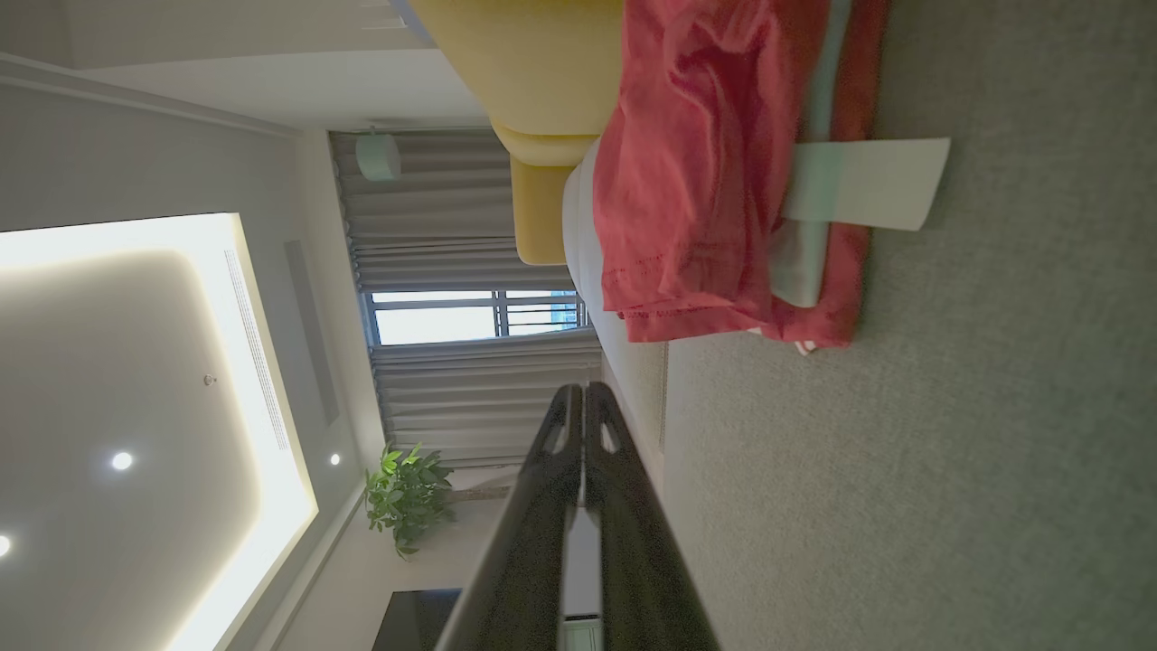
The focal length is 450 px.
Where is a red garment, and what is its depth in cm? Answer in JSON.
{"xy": [692, 168], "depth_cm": 15.0}
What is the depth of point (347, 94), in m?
2.164
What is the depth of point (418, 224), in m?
3.556
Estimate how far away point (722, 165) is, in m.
0.143
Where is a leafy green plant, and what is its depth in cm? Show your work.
Pixel: (408, 486)
Edge pixels: (370, 526), (440, 464)
Size in pixels = √((440 − 370)² + (526 − 464)²) = 94 px
Actual size ≈ 73.6 cm
Distance from the camera = focal length × actual size ÷ size in pixels = 450 × 73.6 ÷ 94 = 352.3 cm
